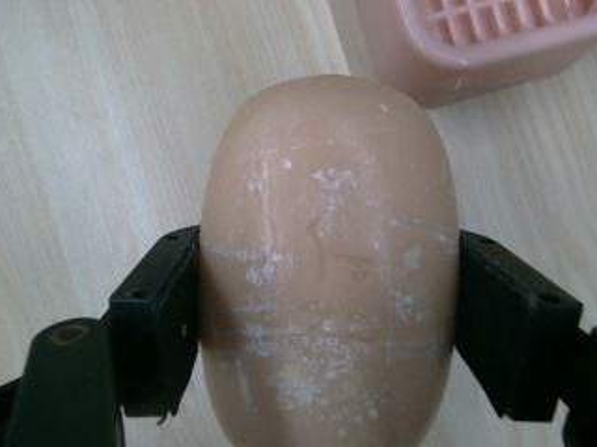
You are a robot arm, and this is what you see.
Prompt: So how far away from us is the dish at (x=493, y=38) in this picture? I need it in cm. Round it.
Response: 13 cm.

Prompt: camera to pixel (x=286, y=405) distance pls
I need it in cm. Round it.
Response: 7 cm.

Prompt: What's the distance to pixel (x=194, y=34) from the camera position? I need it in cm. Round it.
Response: 16 cm.

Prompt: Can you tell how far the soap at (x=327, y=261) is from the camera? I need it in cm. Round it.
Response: 7 cm.

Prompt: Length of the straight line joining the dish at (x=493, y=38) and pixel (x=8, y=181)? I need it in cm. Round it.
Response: 19 cm.

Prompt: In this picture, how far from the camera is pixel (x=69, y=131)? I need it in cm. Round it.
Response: 16 cm.

